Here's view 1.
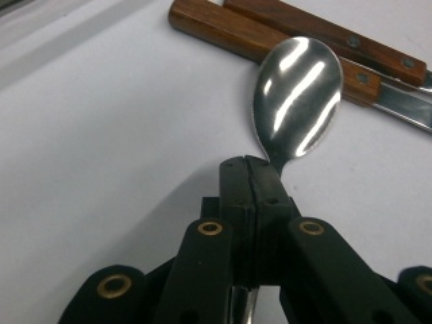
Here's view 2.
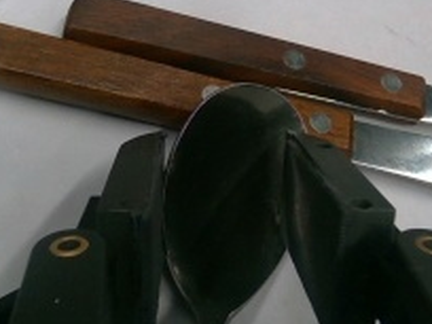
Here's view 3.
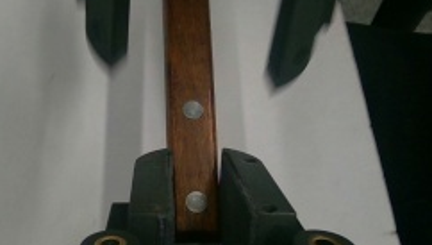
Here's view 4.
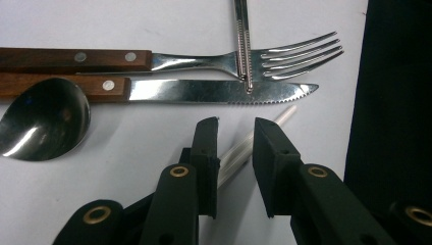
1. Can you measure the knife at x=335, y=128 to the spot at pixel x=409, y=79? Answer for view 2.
About 0.028 m.
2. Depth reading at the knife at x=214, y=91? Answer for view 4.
About 0.123 m.
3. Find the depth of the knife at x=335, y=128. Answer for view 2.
About 0.115 m.
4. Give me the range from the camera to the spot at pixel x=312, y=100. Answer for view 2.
About 0.120 m.
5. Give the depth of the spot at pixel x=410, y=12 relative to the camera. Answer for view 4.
About 0.257 m.
